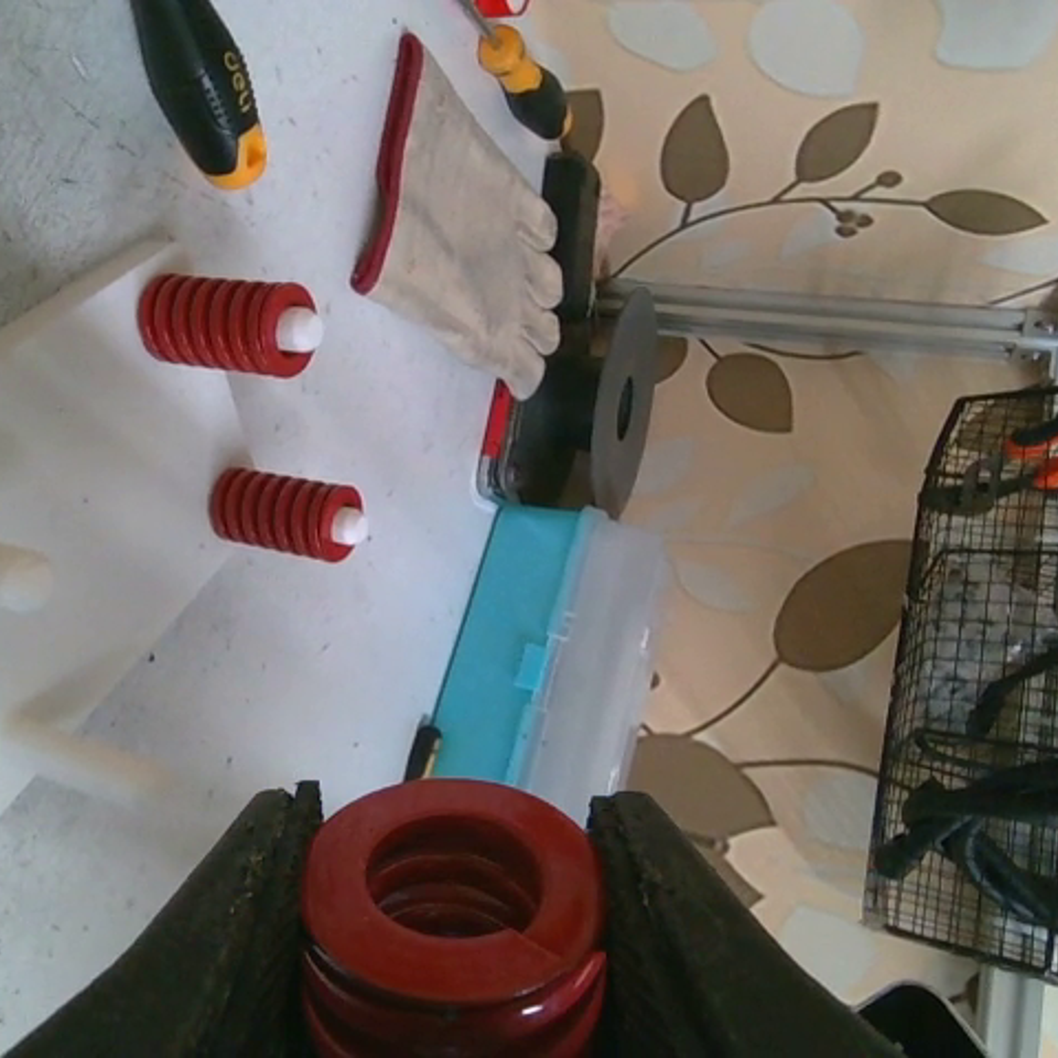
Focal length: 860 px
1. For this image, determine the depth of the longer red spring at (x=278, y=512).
320 millimetres
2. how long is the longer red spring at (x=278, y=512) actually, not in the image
61 millimetres
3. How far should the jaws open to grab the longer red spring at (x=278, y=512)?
27 millimetres
